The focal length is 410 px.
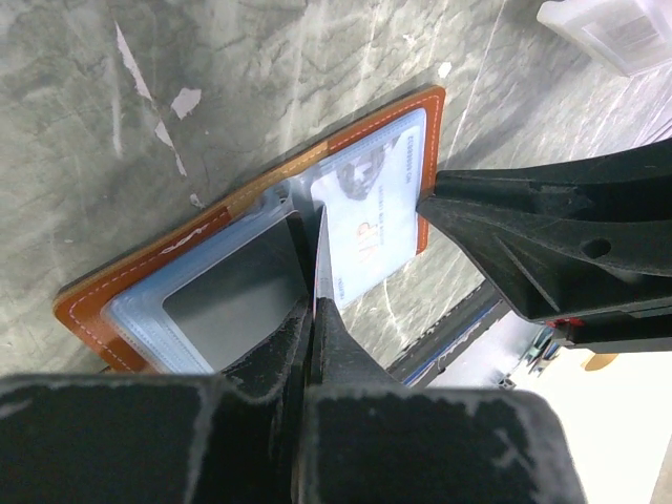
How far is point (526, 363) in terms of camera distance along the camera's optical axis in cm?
82.3

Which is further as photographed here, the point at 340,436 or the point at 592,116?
the point at 592,116

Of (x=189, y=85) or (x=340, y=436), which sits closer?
(x=340, y=436)

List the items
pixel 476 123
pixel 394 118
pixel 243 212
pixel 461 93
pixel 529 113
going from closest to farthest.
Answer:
pixel 243 212 → pixel 394 118 → pixel 461 93 → pixel 476 123 → pixel 529 113

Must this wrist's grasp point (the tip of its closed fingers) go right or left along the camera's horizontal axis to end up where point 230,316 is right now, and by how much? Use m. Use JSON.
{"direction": "left", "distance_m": 0.038}

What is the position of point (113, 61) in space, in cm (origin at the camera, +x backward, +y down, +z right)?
(-9.5, -4.5, -5.2)

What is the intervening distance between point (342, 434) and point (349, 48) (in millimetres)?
132

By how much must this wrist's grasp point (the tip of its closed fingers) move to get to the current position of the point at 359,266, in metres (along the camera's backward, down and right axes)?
(-0.051, -0.013, 0.011)

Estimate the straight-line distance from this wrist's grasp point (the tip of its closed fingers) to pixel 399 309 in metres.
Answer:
0.141

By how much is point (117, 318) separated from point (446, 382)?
0.443m

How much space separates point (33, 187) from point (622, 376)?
1016 millimetres

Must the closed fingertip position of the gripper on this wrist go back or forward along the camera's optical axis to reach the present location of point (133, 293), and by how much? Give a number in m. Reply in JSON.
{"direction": "back", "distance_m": 0.028}

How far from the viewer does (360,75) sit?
0.475 ft

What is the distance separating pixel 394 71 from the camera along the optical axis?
154 millimetres

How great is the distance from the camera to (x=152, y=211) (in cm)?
12.3

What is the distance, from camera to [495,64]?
0.635 ft

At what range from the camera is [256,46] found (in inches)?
4.53

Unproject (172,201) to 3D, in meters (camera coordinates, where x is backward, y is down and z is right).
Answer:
(-0.125, -0.016, -0.050)

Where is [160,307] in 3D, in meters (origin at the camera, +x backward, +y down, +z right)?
(-0.126, 0.016, -0.054)

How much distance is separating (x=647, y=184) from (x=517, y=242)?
5.1 cm

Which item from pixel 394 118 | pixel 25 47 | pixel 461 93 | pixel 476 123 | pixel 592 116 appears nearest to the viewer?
pixel 25 47

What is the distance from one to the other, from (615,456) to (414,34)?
85.9cm

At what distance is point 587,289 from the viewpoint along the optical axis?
0.563 ft

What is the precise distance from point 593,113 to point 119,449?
37.8 cm

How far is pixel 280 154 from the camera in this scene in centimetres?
14.2

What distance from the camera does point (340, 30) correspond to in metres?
0.130

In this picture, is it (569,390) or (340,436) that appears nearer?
(340,436)
